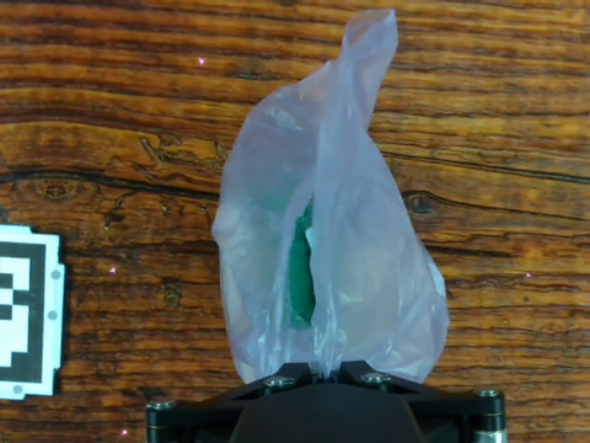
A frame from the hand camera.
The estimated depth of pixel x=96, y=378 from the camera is 24 in.
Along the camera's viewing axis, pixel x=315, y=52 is 23 in out.
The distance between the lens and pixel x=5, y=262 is 23 in.
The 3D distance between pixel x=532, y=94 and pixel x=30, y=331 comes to 23 in.
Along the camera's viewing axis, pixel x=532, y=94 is 23 in out.
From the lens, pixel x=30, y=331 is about 23 in away.
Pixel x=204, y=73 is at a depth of 23 in.
